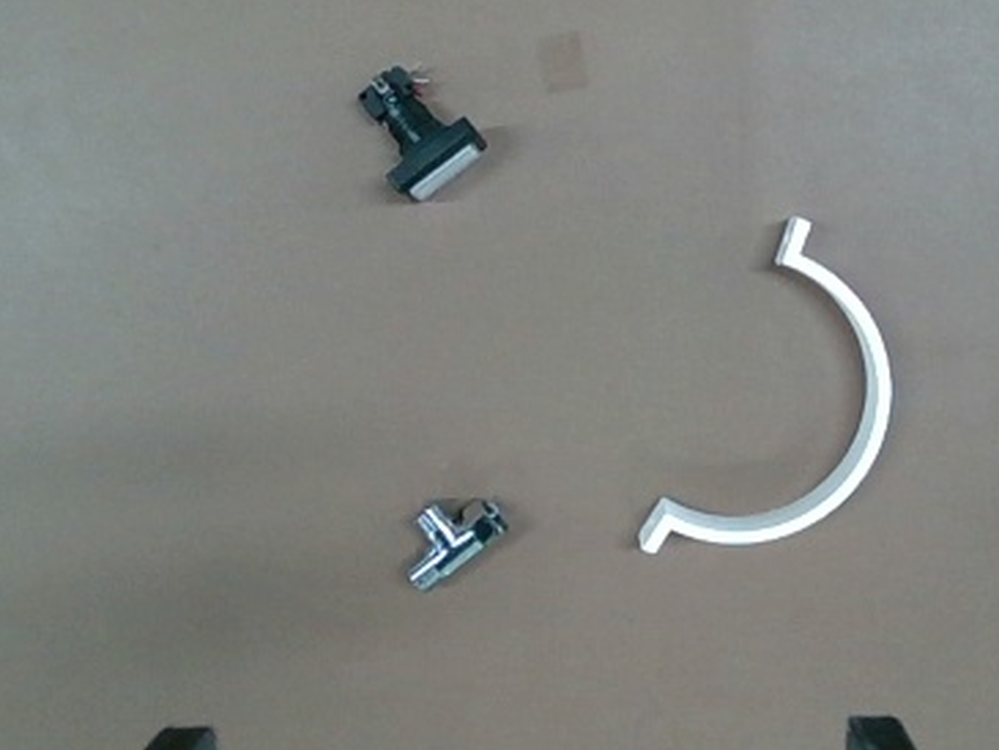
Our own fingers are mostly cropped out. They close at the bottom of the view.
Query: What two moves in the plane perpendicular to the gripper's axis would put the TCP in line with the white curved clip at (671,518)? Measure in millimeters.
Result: right by 45 millimeters, down by 64 millimeters
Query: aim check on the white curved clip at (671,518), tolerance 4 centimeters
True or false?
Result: false
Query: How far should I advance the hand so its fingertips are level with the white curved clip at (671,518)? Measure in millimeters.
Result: 393 millimeters
